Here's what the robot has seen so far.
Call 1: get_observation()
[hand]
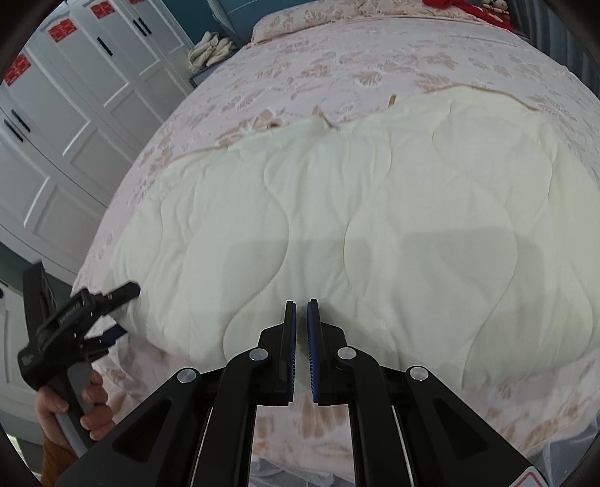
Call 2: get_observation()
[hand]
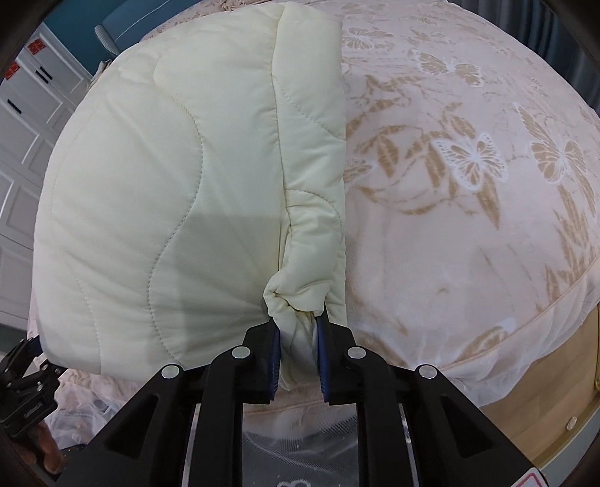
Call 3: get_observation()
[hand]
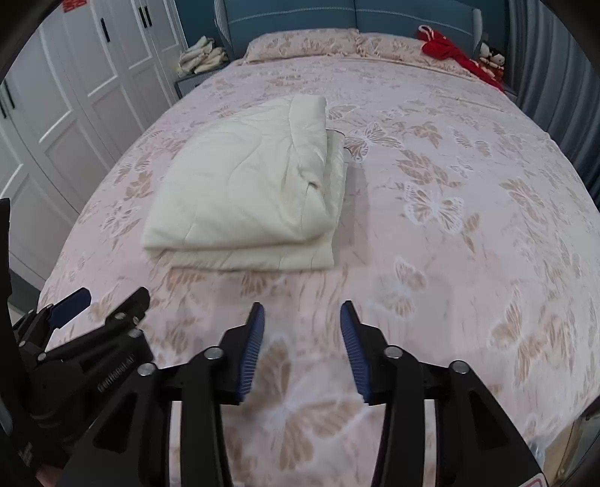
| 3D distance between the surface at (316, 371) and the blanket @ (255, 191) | 0.19 m |
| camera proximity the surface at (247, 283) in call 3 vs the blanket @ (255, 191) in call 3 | The blanket @ (255, 191) in call 3 |
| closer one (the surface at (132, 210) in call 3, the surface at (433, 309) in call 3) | The surface at (433, 309) in call 3 |
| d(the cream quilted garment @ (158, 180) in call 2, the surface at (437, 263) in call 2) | 0.16 m |
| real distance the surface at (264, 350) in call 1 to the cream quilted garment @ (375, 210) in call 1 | 0.11 m |
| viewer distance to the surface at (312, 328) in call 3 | 0.24 m |
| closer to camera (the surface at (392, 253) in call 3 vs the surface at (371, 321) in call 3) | The surface at (371, 321) in call 3 |
